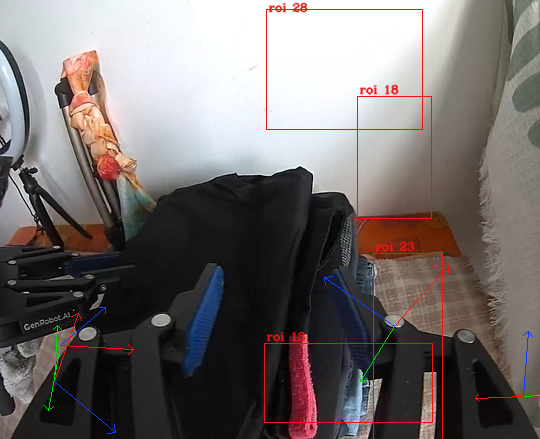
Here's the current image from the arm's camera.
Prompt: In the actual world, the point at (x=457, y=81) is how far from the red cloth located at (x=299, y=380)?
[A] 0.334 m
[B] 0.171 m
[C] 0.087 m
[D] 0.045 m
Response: [A]

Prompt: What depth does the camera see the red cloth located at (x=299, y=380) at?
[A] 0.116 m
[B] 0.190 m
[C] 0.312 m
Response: [A]

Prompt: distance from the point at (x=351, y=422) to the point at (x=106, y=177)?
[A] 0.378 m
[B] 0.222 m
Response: [A]

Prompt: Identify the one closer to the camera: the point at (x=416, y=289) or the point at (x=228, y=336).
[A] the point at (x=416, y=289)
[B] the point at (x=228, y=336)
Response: [B]

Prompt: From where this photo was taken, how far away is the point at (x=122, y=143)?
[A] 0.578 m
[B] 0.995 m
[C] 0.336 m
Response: [C]

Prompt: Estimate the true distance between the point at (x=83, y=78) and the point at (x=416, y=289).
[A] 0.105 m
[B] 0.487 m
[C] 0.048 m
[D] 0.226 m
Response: [B]

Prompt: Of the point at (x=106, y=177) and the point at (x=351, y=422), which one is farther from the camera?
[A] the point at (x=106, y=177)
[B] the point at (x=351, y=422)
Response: [A]

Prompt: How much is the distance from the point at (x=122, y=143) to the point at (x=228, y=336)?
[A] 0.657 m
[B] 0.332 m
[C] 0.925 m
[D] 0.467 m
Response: [B]

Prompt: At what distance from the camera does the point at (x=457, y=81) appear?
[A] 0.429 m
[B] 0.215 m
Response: [B]

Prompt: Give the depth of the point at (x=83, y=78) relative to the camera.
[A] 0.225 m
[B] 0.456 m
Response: [A]

